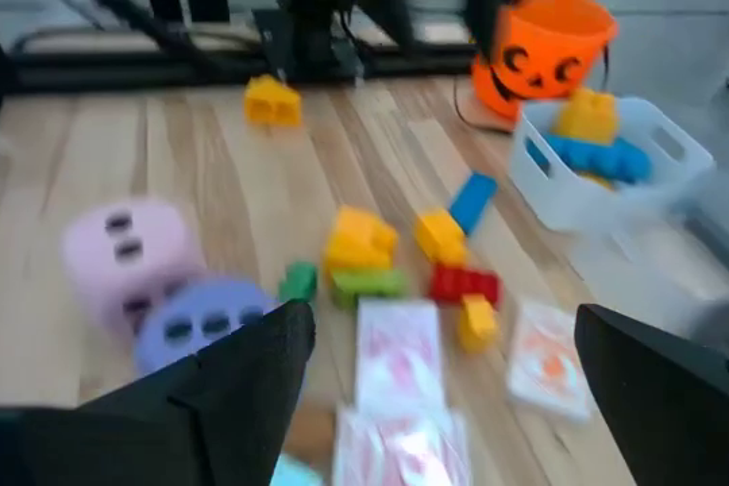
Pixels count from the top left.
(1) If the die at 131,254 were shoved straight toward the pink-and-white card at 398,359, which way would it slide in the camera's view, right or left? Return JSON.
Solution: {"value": "right"}
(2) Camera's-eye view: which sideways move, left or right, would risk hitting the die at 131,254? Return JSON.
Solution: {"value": "left"}
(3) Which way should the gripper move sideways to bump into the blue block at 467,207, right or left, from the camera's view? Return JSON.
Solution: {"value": "right"}
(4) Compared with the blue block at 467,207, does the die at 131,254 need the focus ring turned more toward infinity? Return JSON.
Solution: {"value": "no"}
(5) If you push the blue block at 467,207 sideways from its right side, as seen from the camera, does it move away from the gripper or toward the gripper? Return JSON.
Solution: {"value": "toward the gripper"}
